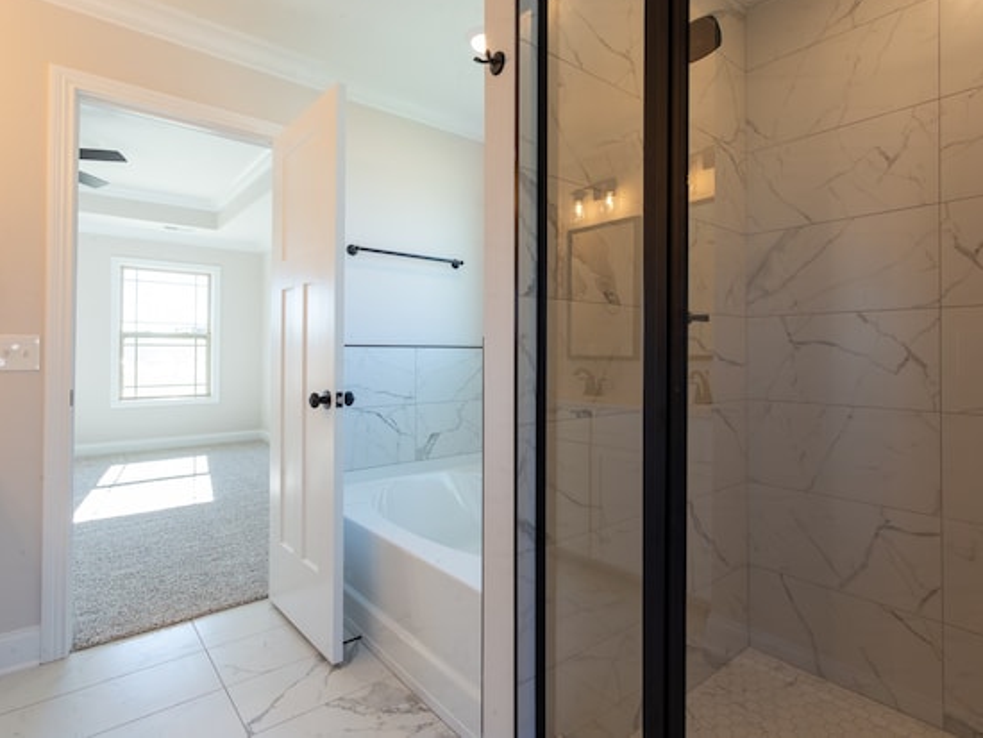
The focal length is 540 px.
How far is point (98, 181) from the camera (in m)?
3.19
